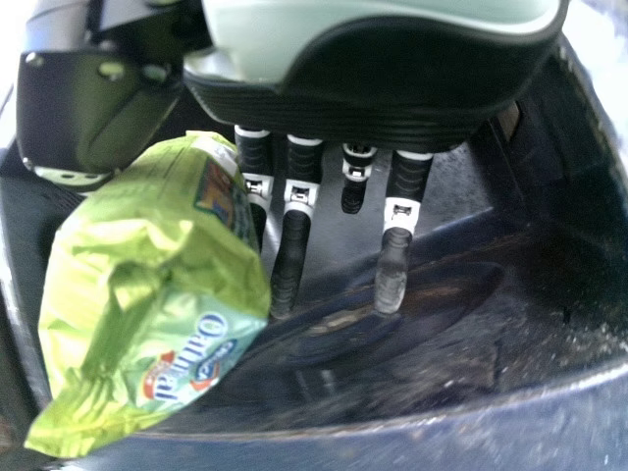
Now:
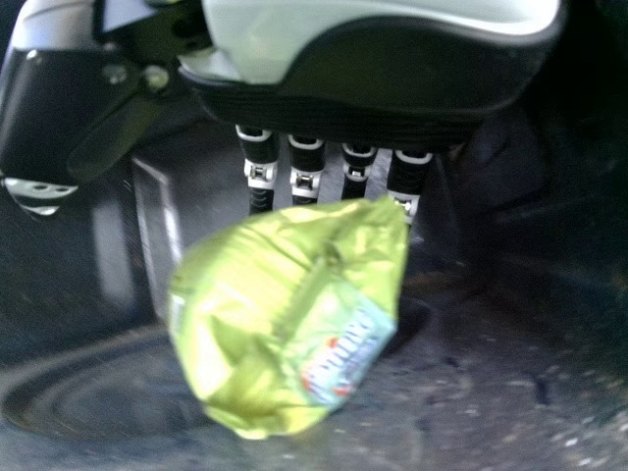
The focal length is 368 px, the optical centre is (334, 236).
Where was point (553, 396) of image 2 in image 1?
[573, 319]
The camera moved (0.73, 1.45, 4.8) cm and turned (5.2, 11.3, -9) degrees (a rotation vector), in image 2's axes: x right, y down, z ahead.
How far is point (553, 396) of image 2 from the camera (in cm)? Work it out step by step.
Match in image 1: (573, 319)
Lens distortion: too large to triangulate
Depth ~ 5.3 cm
